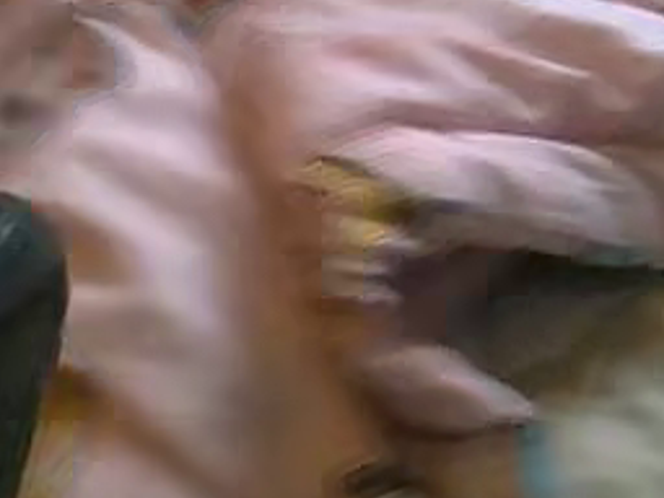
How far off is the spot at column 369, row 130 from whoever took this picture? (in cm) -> 33 cm
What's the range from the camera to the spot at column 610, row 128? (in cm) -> 39 cm
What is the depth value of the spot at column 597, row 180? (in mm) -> 376 mm
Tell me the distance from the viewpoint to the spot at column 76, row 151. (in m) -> 0.33 m
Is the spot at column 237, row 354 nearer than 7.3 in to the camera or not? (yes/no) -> No
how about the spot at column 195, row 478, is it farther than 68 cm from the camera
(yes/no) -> No
